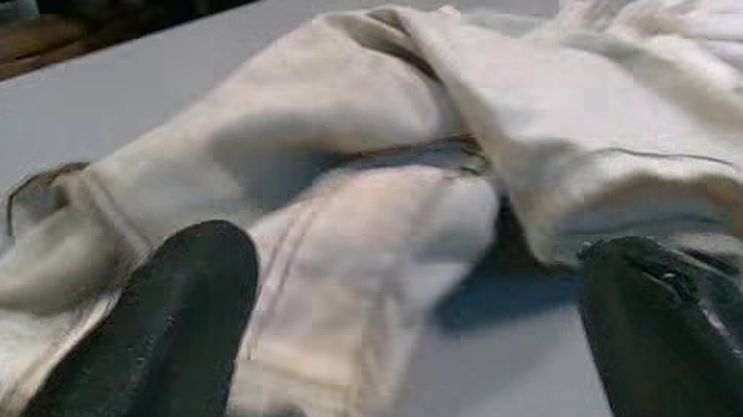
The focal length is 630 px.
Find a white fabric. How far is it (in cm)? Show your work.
Pixel: (610, 133)
Opposite edges: (222, 84), (401, 377)
Apparent span = sqrt((401 - 222)**2 + (377 - 84)**2) = 343 px
True span ~ 11.9 cm
Distance = focal length * true span / apparent span = 630 * 11.9 / 343 = 21.9 cm
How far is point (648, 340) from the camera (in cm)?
7.8
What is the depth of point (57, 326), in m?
0.198
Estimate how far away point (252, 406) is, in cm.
17.4
